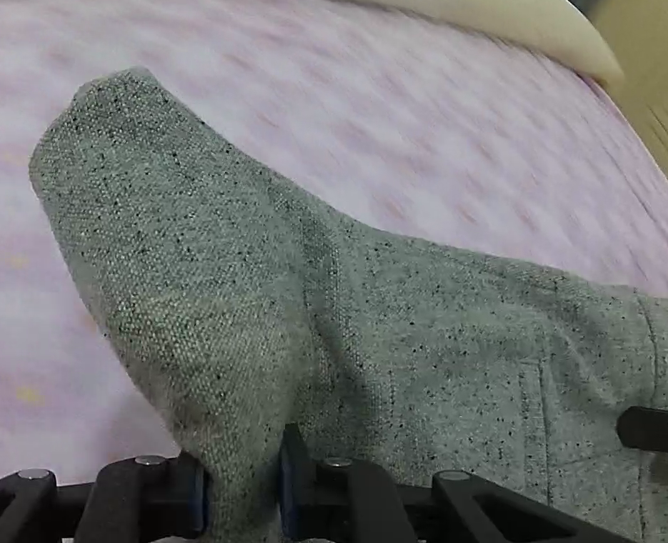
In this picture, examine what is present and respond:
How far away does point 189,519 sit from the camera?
0.299ft

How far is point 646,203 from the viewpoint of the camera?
66.3cm

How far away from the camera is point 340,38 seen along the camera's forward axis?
0.510m

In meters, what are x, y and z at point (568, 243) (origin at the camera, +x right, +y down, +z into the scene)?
(0.233, -0.032, 0.494)

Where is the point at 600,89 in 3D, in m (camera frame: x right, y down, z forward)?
(0.496, -0.336, 0.852)

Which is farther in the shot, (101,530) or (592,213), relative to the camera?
(592,213)

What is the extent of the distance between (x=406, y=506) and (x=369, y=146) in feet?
1.214

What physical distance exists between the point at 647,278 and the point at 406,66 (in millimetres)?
357

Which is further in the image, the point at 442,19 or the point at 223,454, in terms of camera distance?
the point at 442,19

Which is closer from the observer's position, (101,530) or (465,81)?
(101,530)

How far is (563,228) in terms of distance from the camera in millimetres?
504

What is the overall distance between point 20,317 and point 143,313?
0.169 meters

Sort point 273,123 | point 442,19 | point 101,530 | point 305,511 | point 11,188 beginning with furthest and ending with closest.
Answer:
point 442,19 → point 273,123 → point 11,188 → point 305,511 → point 101,530

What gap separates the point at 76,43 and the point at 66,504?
1.284ft

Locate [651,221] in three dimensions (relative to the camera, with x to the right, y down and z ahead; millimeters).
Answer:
(439, -78, 639)

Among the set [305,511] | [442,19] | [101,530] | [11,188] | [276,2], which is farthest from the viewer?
[442,19]

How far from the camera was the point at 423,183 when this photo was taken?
43.5 cm

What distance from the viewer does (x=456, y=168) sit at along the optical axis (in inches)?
18.47

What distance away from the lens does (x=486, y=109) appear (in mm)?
564

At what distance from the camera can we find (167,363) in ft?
0.381

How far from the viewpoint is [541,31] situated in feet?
2.453

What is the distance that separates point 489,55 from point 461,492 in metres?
0.690

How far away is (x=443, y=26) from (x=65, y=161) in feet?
2.109
